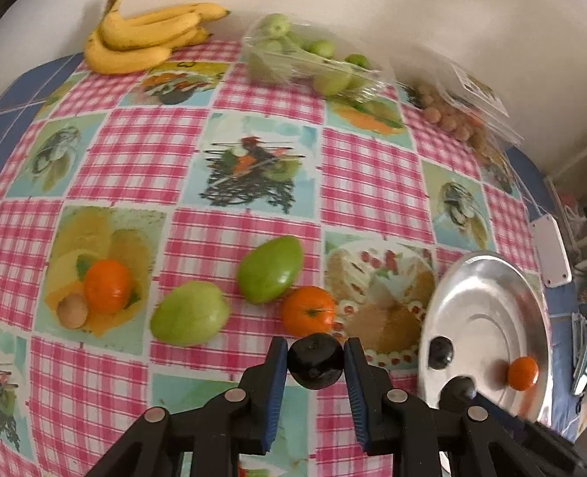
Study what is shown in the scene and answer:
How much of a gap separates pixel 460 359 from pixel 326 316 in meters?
0.15

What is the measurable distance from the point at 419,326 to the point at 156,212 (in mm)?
244

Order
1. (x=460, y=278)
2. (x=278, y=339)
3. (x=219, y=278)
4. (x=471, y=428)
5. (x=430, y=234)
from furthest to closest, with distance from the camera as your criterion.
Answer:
(x=430, y=234)
(x=460, y=278)
(x=219, y=278)
(x=278, y=339)
(x=471, y=428)

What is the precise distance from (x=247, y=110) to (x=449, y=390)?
12.11 inches

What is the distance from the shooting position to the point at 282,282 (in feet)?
0.56

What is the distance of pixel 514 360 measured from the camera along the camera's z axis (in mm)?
213

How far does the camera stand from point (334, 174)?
25.4 cm

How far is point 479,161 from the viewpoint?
0.34 m

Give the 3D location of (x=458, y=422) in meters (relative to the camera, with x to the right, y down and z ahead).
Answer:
(0.049, 0.053, 0.054)

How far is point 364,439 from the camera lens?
0.188 feet

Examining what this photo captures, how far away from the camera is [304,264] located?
21.0cm

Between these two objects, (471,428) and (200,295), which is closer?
(471,428)

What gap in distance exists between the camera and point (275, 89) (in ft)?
0.96

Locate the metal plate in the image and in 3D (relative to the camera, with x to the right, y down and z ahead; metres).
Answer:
(489,281), at (0.215, 0.041, 0.237)

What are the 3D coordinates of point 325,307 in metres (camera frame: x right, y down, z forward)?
(0.020, 0.045, 0.170)

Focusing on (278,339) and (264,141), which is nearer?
(278,339)

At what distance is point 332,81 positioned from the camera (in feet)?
0.91

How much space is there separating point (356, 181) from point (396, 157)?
2.91 inches
